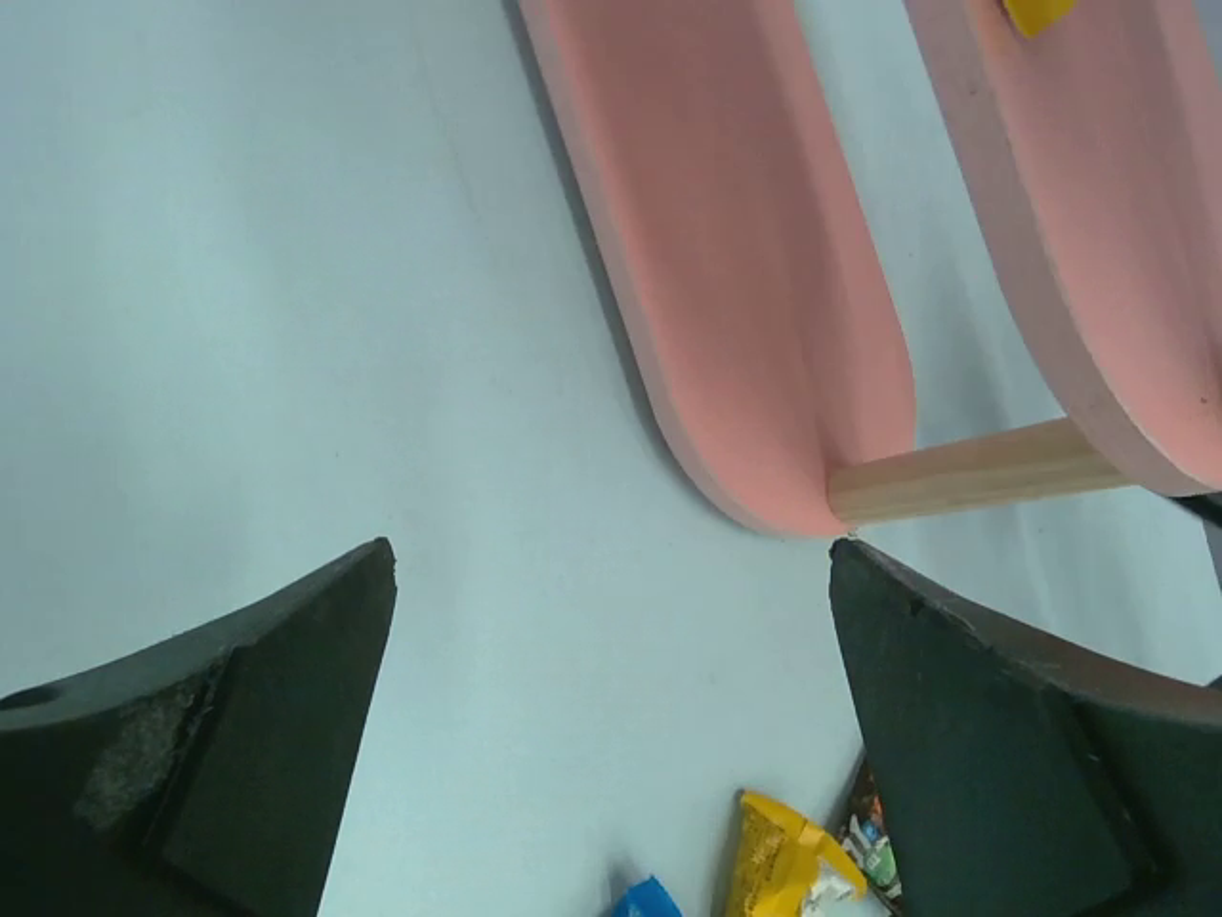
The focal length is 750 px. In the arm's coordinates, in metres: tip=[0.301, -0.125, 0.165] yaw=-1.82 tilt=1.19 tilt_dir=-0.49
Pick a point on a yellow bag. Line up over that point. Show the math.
Yellow bag: at (783, 845)
Going straight down, the gripper lands at: (396, 599)
Offset right in the image ≈ 0.173 m
Offset up in the image ≈ -0.105 m
Image right, in the arm's axes = (cos(yaw), sin(yaw)) = (cos(-1.82), sin(-1.82)) = (-0.247, -0.969)
Image up, in the arm's axes = (-sin(yaw), cos(yaw)) = (0.969, -0.247)
Move = offset right × image right + offset up × image up = 0.173 × (-0.247, -0.969) + (-0.105) × (0.969, -0.247) = (-0.144, -0.142) m
Target = tip + move = (0.301, -0.125) + (-0.144, -0.142) = (0.157, -0.267) m
Distance to move = √((-0.144)² + (-0.142)²) = 0.202 m
Lined up to begin with (within 0.02 m)? 0.202 ≥ 0.02, so no
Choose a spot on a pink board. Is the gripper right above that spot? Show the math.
Pink board: at (736, 247)
Going straight down, the gripper lands at: (396, 599)
Offset right in the image ≈ 0.148 m
Offset up in the image ≈ 0.174 m
Image right, in the arm's axes = (cos(yaw), sin(yaw)) = (cos(-1.82), sin(-1.82)) = (-0.247, -0.969)
Image up, in the arm's axes = (-sin(yaw), cos(yaw)) = (0.969, -0.247)
Move = offset right × image right + offset up × image up = 0.148 × (-0.247, -0.969) + 0.174 × (0.969, -0.247) = (0.132, -0.186) m
Target = tip + move = (0.301, -0.125) + (0.132, -0.186) = (0.433, -0.311) m
Distance to move = √(0.132² + (-0.186)²) = 0.228 m
Lined up (within 0.02 m)? 0.228 ≥ 0.02, so no
